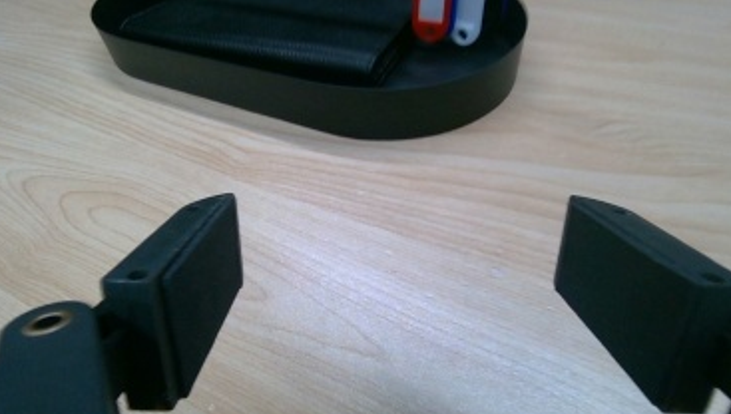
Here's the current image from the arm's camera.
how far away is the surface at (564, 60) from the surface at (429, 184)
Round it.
about 0.14m
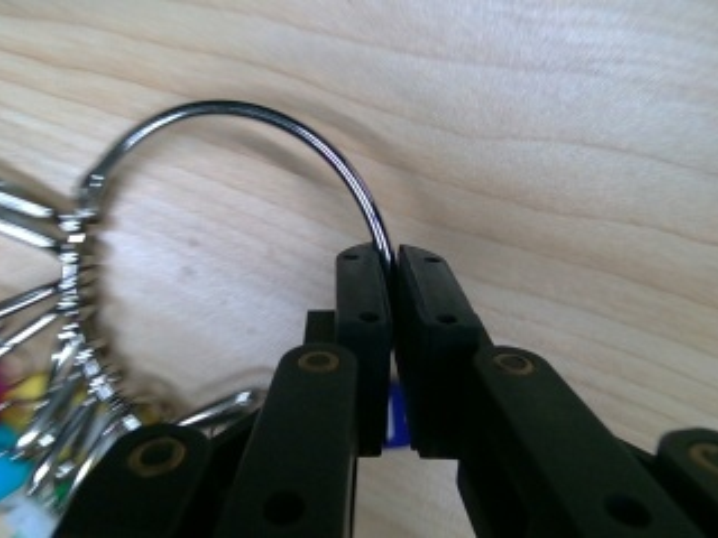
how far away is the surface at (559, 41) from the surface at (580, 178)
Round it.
about 0.03m
